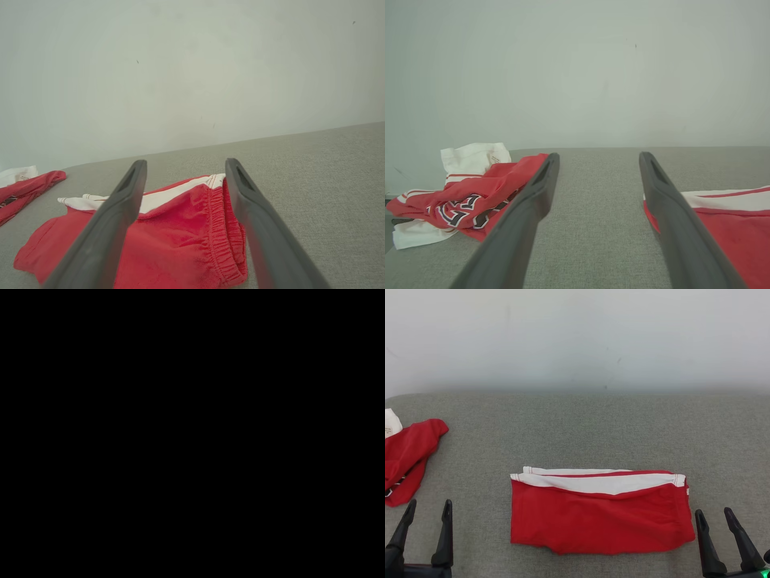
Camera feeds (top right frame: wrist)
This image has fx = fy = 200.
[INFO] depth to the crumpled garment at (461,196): 26.3 cm.
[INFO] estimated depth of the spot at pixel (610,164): 40.4 cm.
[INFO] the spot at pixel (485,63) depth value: 59.7 cm.
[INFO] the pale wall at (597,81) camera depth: 58.4 cm.
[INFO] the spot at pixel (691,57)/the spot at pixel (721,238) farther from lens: The spot at pixel (691,57).
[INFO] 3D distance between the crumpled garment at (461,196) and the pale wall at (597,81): 46.3 cm.
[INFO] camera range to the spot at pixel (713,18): 49.2 cm.
